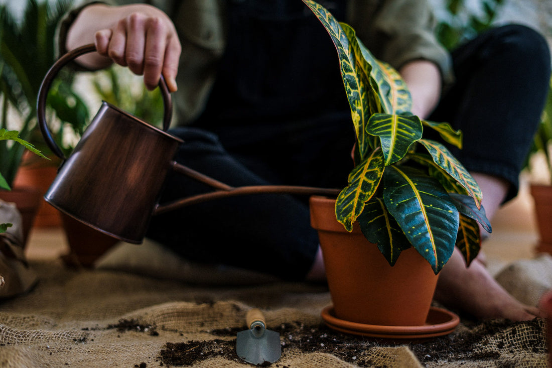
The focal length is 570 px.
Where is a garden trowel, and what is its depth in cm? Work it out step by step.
Position in the image: (258, 341)
Endpoints: (249, 310), (264, 362)
Apparent span = √((264 − 249)² + (362 − 310)²) = 54 px
Real span ≈ 6.6 cm
Depth = focal length × real span / apparent span = 570 × 6.6 / 54 = 69.7 cm
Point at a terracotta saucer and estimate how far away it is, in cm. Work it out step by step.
Position in the image: (425, 331)
Endpoints: (325, 323), (456, 325)
Apparent span = √((456 − 325)² + (325 − 323)²) = 131 px
Real span ≈ 16.5 cm
Depth = focal length × real span / apparent span = 570 × 16.5 / 131 = 71.8 cm
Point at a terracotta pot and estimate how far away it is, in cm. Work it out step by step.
Position in the image: (371, 274)
Endpoints: (310, 208), (425, 322)
Apparent span = √((425 − 310)² + (322 − 208)²) = 162 px
Real span ≈ 20.2 cm
Depth = focal length × real span / apparent span = 570 × 20.2 / 162 = 71.1 cm
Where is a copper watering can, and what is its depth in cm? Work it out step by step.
Position in the image: (127, 168)
Endpoints: (45, 141), (335, 194)
Apparent span = √((335 − 45)² + (194 − 141)²) = 295 px
Real span ≈ 37.3 cm
Depth = focal length × real span / apparent span = 570 × 37.3 / 295 = 72.1 cm
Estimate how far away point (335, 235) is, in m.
0.715
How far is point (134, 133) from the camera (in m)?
0.718
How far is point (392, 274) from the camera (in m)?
0.695
